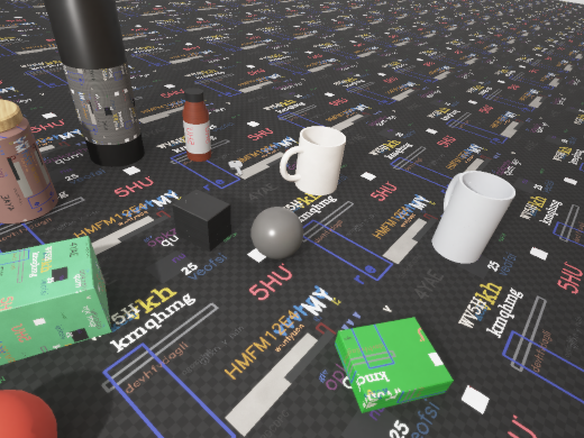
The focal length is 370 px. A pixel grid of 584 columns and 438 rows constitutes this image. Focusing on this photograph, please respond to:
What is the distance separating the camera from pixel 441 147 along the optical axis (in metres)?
0.786

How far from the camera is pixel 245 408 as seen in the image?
0.322 meters

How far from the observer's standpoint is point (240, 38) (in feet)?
4.487

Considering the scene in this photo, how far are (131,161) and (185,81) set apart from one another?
427mm

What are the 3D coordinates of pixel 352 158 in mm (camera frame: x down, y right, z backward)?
(-115, 116, -712)

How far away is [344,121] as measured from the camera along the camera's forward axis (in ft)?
2.787

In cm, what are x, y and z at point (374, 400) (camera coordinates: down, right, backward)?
(15.9, 7.3, -31.5)

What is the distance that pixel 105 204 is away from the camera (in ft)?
1.755

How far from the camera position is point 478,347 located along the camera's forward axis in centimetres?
39.4

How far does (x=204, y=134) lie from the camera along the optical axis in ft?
2.067

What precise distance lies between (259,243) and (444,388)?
246 mm

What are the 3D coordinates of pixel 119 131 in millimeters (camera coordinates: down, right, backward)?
(-137, -273, -588)

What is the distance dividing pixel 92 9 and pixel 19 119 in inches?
6.77

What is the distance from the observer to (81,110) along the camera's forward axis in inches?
22.15

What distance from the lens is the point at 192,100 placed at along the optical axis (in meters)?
0.594

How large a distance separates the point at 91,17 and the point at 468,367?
24.40 inches

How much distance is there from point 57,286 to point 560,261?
62.6cm

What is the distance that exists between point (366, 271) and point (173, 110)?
0.582 metres
